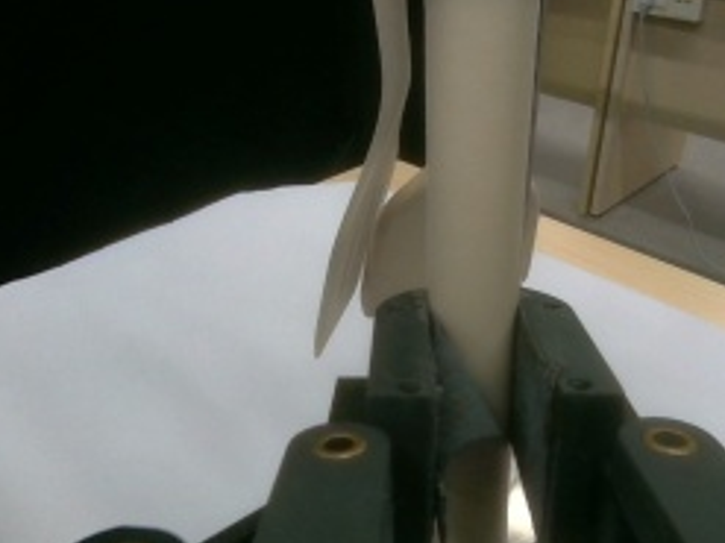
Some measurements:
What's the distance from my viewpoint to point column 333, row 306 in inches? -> 11 inches
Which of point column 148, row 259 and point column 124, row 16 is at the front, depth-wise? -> point column 148, row 259
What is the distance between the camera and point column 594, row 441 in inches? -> 3 inches
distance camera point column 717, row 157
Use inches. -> 90 inches
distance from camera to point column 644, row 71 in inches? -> 66 inches
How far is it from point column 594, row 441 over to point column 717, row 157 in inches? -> 103 inches
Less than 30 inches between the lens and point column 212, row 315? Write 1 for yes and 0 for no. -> 1
